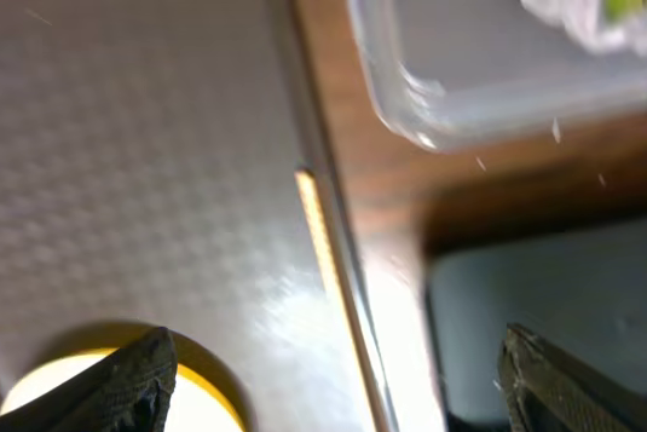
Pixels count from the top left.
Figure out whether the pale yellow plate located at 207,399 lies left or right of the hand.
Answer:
Left.
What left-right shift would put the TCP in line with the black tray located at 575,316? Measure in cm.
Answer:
16.3cm right.
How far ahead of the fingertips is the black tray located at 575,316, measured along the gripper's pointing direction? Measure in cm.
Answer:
13.8cm.
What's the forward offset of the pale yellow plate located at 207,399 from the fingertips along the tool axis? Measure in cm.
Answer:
13.4cm.
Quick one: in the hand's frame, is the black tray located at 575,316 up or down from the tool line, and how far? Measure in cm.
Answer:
9.7cm down.
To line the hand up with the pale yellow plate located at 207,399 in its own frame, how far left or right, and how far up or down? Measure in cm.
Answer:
9.1cm left, 17.2cm down.
